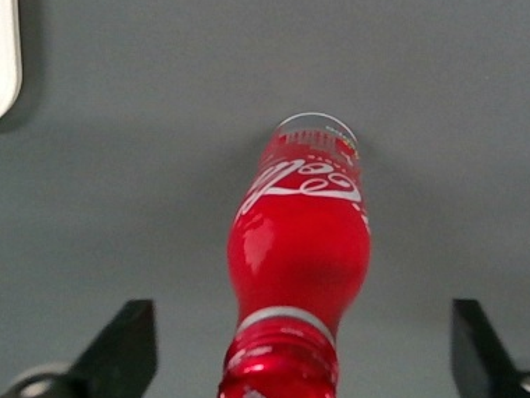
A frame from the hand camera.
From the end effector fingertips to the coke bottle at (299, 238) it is 2.5 centimeters.
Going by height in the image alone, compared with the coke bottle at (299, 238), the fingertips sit lower.
